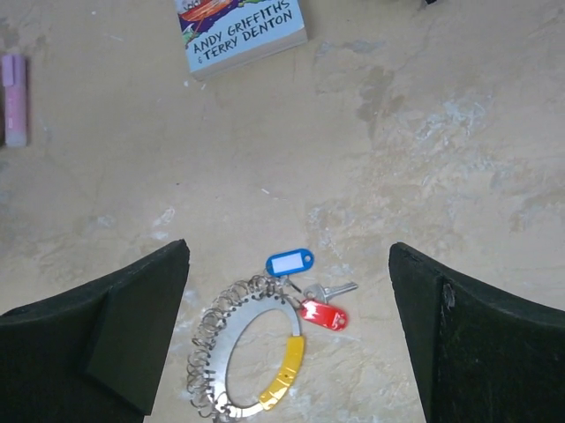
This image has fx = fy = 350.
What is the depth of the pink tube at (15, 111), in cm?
43.4
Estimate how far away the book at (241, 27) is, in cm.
38.2
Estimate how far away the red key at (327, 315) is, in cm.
34.3
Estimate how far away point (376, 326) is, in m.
0.330
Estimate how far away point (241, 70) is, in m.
0.380
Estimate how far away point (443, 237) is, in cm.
32.5
